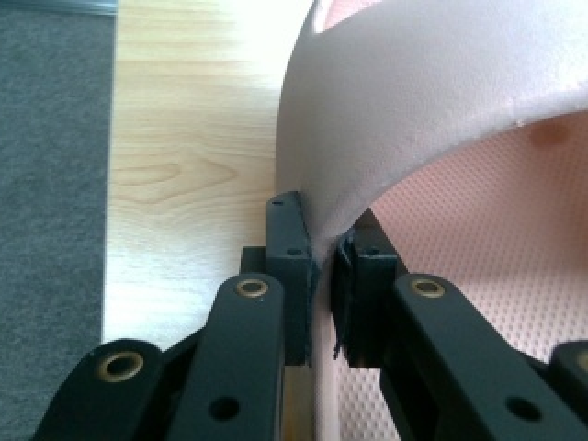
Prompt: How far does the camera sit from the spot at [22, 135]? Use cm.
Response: 101.2 cm

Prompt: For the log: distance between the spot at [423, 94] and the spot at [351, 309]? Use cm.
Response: 4.7 cm

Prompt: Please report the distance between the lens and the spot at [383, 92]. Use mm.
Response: 87 mm

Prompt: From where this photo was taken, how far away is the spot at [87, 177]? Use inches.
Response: 39.7 in

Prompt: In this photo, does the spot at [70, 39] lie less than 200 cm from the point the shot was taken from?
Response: Yes

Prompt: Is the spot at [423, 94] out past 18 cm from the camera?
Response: No

